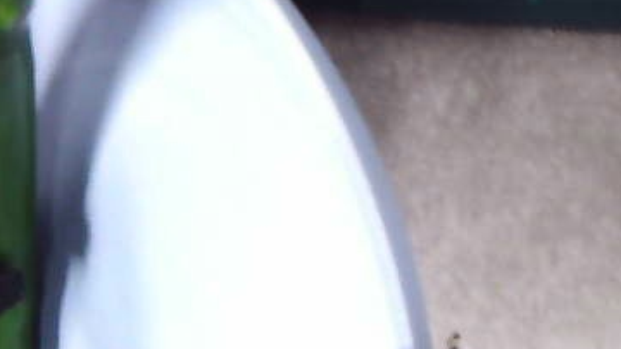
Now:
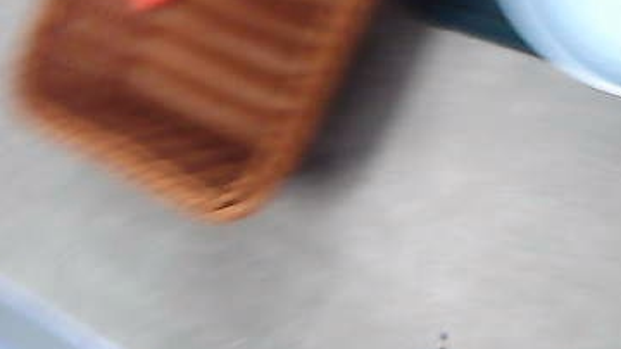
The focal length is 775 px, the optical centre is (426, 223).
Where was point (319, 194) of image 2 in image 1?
hidden
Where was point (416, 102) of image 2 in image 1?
hidden
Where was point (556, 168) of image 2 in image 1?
[501, 173]
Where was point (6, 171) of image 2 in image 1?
out of view
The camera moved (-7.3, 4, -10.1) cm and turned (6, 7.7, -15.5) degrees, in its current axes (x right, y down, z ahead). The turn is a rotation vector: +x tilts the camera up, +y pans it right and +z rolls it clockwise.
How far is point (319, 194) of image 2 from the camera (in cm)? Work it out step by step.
Same point in image 1: hidden, so can't triangulate
Depth: about 42.2 cm
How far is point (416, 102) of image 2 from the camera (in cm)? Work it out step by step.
Same point in image 1: hidden, so can't triangulate
Depth: about 41.0 cm
